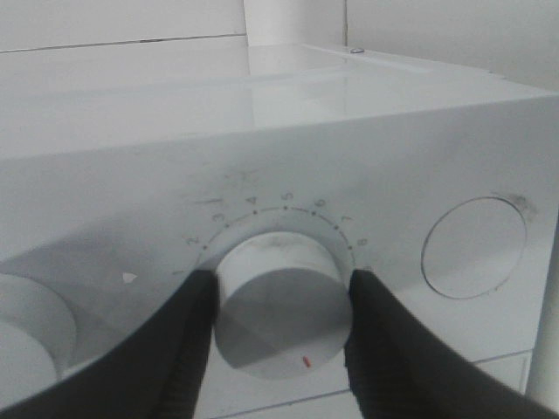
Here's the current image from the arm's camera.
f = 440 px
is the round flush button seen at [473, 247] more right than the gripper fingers yes
